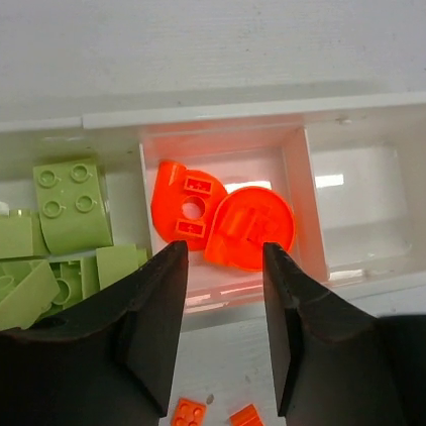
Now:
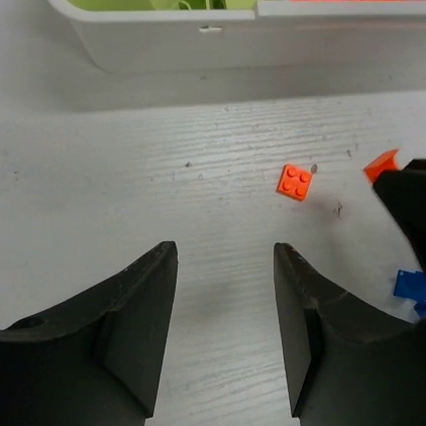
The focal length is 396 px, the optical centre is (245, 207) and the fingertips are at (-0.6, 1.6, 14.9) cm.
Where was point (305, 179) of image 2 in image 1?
[199, 412]
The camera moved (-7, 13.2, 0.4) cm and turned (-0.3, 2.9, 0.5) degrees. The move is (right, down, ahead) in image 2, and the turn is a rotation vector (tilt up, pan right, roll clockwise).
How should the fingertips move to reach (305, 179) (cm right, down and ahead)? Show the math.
In image 1: (199, 412)
Lens distortion: small
Without the rotation = (199, 412) rotated by (0.3, -2.9, -0.5) degrees = (180, 411)
Parallax in y = 411 - 179 = 232 px
Pixels from centre = 411 - 207 = 204 px
Depth = (focal length · move down - pixels from centre · move ahead) / parallax = (396 · 13.2 - 204 · 0.4) / 232 = (5227.2 - 81.6) / 232 = 5145.6 / 232 = 22.2 cm
Right of the camera = (x - centre x) · depth / focal length = (305 - 245) · 22.2 / 396 = 3.4 cm
Down from the camera = (y - centre y) · depth / focal length = (179 - 207) · 22.2 / 396 = -1.6 cm
From the fingertips = (right, down, depth) - fingertips = (3.4, -1.6, 22.2) - (-0.6, 1.6, 14.9) = (4.0, -3.2, 7.3) cm
Between the fingers? no
